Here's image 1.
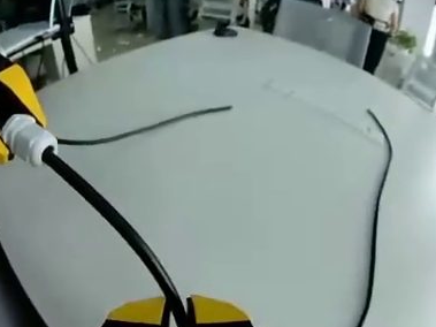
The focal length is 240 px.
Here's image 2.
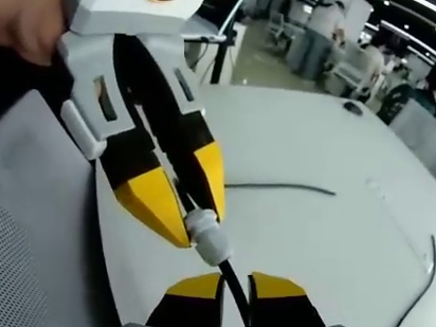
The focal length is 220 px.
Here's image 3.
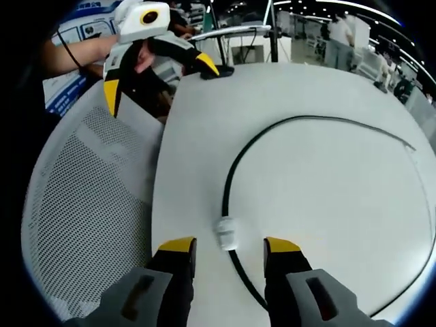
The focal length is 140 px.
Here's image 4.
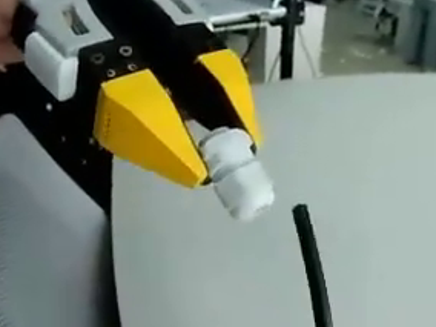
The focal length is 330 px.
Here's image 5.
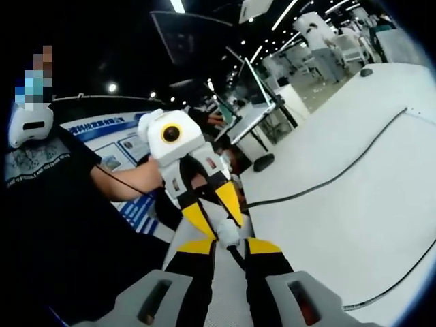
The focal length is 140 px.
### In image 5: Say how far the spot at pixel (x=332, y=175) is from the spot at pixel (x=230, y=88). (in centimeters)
~481.1 cm.

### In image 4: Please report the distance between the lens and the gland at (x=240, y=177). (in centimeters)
~11.2 cm.

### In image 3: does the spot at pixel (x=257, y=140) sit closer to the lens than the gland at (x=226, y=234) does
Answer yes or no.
No.

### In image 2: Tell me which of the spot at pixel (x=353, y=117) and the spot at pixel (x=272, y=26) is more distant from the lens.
The spot at pixel (x=272, y=26).

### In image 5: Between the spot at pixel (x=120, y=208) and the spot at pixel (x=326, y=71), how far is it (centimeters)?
~453.8 cm.

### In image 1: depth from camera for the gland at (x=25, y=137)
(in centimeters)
~8.8 cm.

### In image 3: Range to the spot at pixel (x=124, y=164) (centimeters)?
~18.7 cm.

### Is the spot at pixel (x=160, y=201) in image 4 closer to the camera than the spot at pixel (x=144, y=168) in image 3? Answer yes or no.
No.

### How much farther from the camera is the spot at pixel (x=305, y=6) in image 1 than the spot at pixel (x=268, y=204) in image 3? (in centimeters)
78.2 cm.

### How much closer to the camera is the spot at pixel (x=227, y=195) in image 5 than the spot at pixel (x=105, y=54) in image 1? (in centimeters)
258.2 cm.

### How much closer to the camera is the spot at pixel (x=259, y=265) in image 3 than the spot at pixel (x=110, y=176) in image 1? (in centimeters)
18.6 cm.

